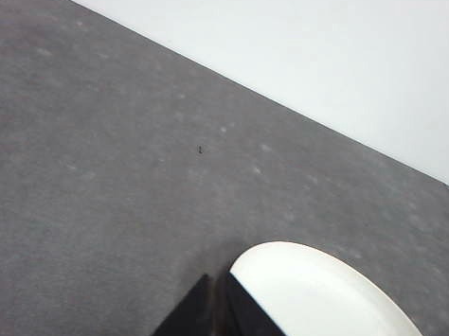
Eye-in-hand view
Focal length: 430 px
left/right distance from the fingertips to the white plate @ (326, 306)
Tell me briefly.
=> It's 9.5 cm to the right.
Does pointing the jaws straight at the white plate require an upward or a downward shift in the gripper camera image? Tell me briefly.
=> Move down in the image.
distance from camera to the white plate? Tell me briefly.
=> Around 38.3 cm.
